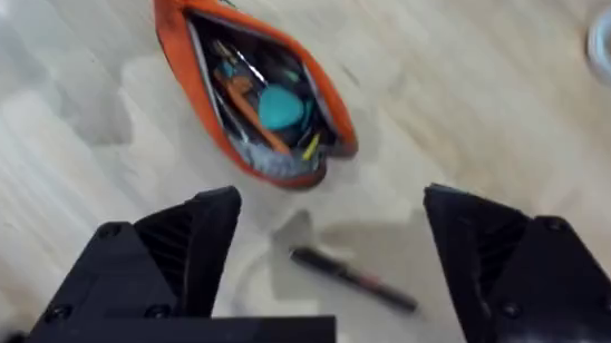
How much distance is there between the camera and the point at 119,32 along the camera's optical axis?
0.43 meters

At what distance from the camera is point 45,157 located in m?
0.42

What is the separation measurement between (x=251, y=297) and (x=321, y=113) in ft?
0.63

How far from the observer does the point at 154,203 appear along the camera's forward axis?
16.33 inches

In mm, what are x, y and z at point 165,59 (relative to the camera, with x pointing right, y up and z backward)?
(-143, 115, -427)

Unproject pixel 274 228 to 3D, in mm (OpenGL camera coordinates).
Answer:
(-30, -57, -405)

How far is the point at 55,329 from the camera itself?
0.11m

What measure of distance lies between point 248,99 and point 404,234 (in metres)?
0.20

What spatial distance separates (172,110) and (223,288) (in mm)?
186

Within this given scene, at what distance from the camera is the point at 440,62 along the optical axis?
0.41 metres

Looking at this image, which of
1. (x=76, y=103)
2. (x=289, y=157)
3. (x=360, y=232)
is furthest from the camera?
(x=76, y=103)

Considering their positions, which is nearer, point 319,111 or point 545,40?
point 319,111

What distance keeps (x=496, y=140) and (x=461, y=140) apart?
0.04 meters

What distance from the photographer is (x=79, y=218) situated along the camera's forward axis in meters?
0.42

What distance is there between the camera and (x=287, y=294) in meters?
0.40

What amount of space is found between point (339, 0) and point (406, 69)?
0.10m

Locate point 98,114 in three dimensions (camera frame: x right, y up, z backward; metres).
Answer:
(-0.209, 0.058, -0.426)

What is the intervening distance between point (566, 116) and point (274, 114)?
0.963 ft

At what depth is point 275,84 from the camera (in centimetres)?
38.4

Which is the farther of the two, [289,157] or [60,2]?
[60,2]

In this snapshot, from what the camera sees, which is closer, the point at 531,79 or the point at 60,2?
the point at 531,79

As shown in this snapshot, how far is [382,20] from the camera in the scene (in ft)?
1.37

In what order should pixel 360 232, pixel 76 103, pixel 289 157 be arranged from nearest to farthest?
pixel 289 157
pixel 360 232
pixel 76 103
